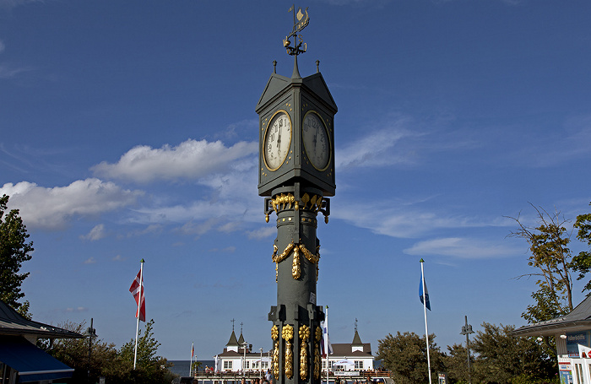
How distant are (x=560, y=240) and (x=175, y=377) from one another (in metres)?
32.1

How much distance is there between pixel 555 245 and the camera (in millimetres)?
31125

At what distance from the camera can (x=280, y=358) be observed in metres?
14.7

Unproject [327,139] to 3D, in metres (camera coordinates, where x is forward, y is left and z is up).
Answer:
(17.78, -1.10, 1.82)

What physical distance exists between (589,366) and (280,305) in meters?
12.4

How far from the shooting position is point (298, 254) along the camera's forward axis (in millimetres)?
15359

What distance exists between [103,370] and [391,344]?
29.9 m

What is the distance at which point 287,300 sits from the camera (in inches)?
598

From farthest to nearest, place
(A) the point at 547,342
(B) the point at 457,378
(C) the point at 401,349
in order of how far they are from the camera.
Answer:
(C) the point at 401,349
(B) the point at 457,378
(A) the point at 547,342

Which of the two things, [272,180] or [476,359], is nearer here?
[272,180]

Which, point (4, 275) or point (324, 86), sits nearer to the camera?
point (324, 86)

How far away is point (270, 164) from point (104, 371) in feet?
63.4

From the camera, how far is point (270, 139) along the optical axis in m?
17.6

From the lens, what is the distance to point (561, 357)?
69.7ft

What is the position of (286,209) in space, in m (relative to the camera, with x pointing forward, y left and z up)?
(16.12, 0.28, -0.56)

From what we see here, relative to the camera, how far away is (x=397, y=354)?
48.2 meters

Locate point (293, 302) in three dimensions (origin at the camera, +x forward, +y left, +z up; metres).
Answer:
(15.08, 0.06, -3.26)

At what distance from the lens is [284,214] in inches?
636

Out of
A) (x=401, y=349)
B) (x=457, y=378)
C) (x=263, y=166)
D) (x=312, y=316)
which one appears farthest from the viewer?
(x=401, y=349)

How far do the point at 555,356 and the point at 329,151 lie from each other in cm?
2120

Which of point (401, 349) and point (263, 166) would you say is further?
point (401, 349)

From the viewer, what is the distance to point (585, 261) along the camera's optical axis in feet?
92.4

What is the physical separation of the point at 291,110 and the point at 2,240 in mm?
24269
